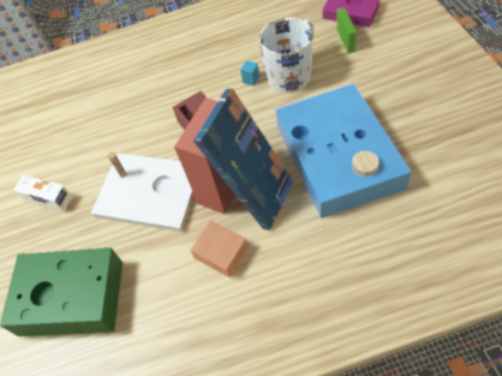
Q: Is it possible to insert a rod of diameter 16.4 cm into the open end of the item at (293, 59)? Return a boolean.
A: false
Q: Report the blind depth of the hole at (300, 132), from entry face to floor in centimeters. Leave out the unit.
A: 2.6
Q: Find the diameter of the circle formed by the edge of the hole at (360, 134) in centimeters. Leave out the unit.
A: 1.9
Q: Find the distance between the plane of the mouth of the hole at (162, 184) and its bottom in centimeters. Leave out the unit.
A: 1.3
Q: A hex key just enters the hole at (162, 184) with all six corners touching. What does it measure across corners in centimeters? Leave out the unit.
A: 3.7
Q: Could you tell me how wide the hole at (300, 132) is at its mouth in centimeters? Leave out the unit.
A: 2.9
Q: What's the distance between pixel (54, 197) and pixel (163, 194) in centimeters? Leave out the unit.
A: 18.4
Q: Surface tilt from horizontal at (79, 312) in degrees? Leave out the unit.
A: 0
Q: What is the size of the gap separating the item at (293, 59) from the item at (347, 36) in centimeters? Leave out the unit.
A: 5.9
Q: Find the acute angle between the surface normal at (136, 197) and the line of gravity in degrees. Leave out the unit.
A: 0
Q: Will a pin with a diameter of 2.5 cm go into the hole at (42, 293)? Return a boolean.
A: true
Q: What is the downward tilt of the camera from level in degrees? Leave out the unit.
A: 58
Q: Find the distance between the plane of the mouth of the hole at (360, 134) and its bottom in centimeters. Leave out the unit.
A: 2.0
